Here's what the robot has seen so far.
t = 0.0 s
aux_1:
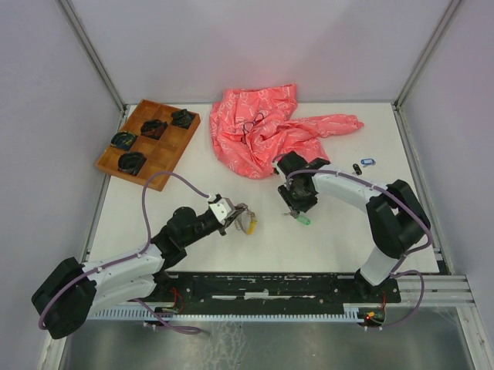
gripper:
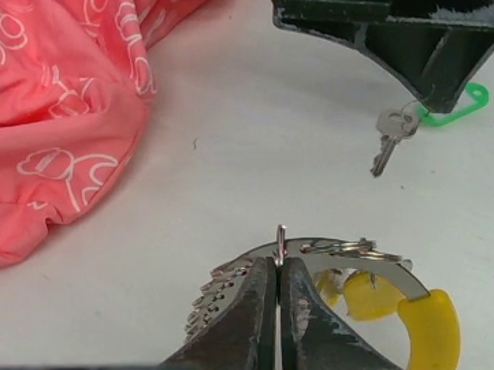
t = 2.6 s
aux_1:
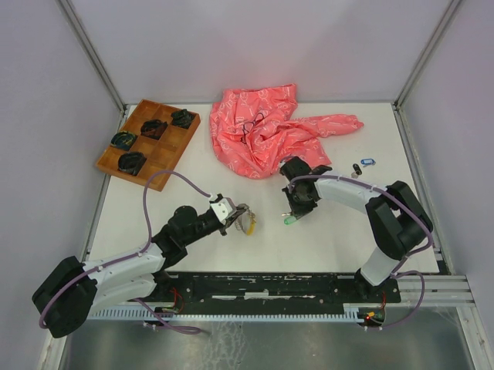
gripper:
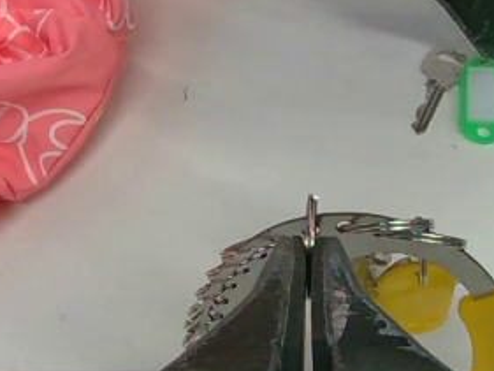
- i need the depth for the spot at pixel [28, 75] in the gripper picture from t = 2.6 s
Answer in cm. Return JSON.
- {"value_cm": 30.6}
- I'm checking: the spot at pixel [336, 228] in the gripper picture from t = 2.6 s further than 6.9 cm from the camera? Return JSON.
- {"value": true}
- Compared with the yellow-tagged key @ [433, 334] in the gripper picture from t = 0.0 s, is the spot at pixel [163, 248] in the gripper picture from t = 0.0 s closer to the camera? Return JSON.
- {"value": false}
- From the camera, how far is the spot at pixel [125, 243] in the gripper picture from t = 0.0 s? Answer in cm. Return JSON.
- {"value_cm": 32.2}
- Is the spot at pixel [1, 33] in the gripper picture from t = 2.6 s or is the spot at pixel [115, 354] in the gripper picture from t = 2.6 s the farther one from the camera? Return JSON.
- {"value": "spot at pixel [1, 33] in the gripper picture from t = 2.6 s"}
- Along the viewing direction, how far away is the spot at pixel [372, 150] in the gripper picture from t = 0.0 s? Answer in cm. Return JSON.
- {"value_cm": 32.3}
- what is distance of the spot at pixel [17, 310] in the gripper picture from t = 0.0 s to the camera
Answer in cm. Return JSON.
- {"value_cm": 31.2}
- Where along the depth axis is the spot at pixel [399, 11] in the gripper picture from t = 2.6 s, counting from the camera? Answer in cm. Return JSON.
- {"value_cm": 34.8}
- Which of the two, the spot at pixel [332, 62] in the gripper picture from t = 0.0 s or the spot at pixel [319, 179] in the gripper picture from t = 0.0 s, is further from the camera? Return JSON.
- {"value": "spot at pixel [332, 62] in the gripper picture from t = 0.0 s"}
